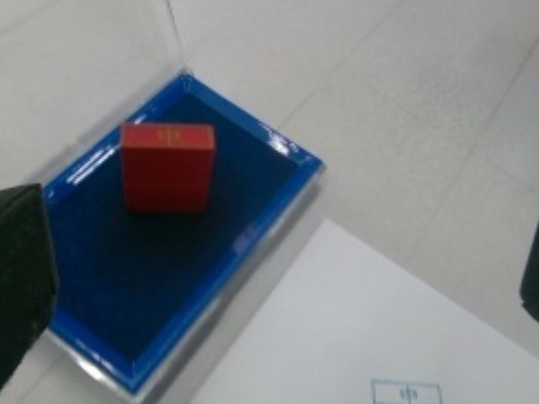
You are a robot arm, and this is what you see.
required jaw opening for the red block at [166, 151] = 32 mm
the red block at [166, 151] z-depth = 166 mm
